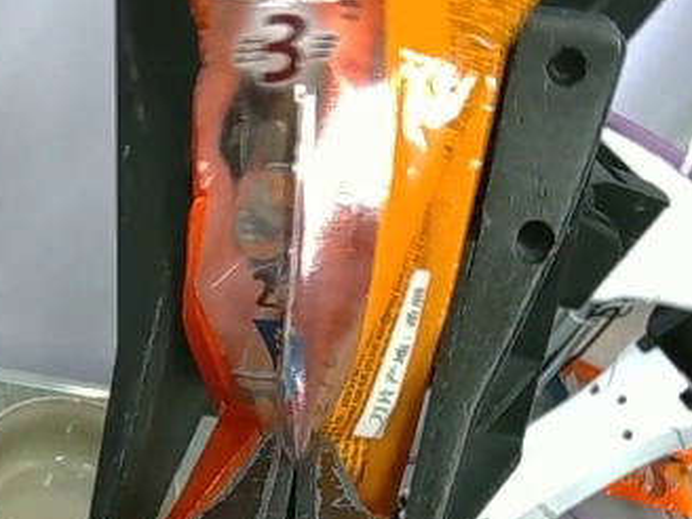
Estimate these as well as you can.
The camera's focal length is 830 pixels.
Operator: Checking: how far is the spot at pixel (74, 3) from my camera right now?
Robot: 564mm
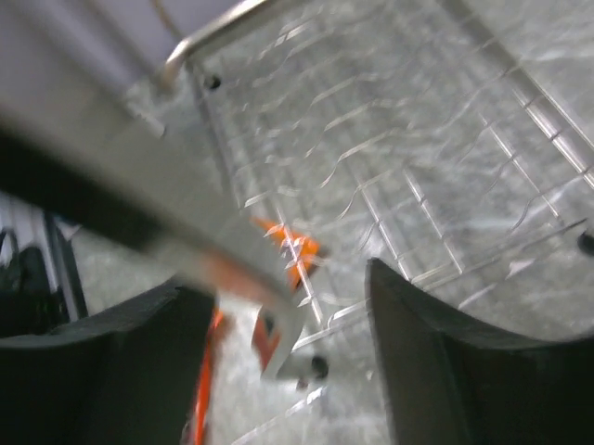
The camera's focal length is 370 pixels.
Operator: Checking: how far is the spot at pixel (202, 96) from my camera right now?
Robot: 499mm
